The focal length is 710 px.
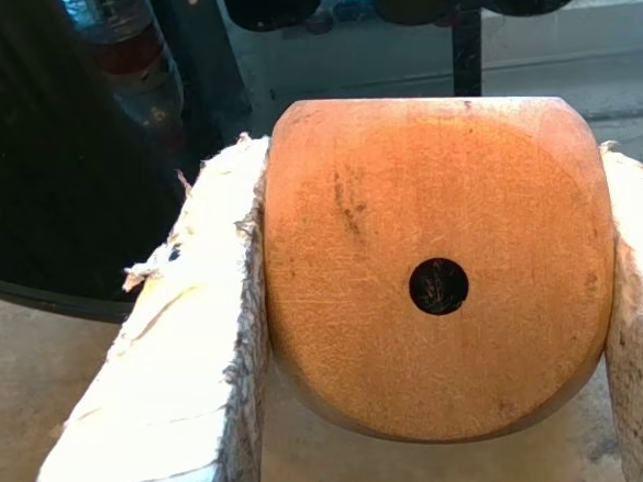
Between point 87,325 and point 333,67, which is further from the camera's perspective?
point 87,325

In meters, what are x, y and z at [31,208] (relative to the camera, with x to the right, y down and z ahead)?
(-0.171, -0.020, 0.425)

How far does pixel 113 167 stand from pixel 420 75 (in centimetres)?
19.9

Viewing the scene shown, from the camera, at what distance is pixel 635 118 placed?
0.394m

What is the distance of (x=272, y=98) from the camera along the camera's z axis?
1.478 feet

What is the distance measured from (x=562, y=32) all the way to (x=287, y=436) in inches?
20.32

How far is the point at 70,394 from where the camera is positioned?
33.69 inches

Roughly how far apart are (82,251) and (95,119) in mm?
110

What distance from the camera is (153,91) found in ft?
1.546

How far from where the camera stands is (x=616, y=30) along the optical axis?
442 millimetres

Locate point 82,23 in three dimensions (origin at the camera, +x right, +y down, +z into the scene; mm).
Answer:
(-180, -164, 534)

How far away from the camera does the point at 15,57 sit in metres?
0.520

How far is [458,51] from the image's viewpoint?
453 mm

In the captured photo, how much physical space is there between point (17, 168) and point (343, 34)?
22.8 cm

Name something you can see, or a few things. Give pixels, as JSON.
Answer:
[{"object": "orange-tan die", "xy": [434, 271]}]

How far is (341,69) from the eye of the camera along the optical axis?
0.459 meters

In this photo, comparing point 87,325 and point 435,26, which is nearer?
point 435,26

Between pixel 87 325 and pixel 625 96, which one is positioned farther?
pixel 87 325
